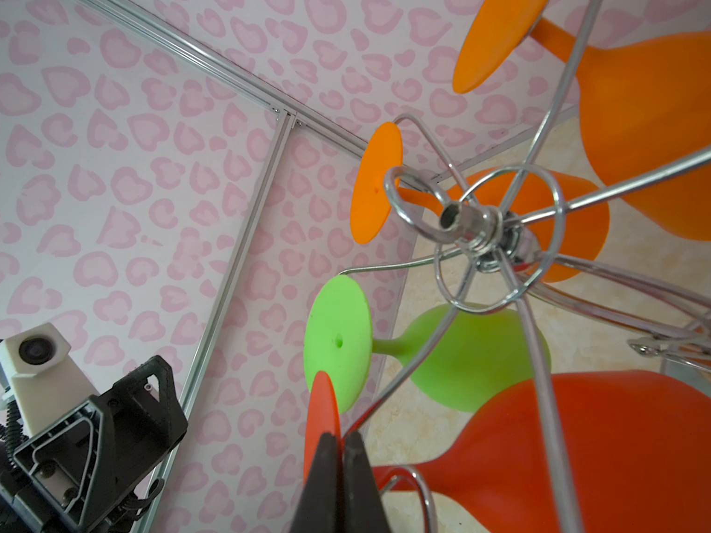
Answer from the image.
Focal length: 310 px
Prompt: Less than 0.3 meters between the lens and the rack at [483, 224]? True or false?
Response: true

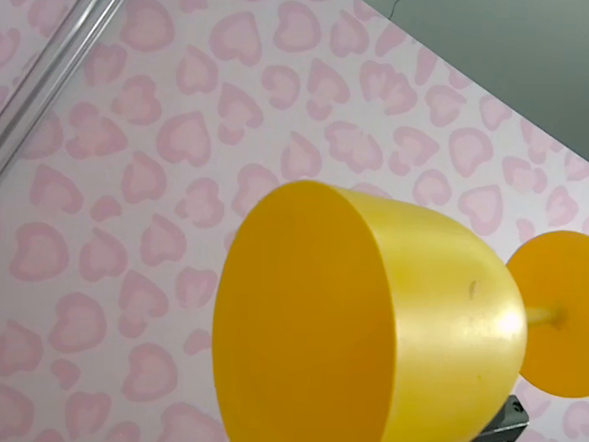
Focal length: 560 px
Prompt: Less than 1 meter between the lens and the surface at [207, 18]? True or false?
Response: true

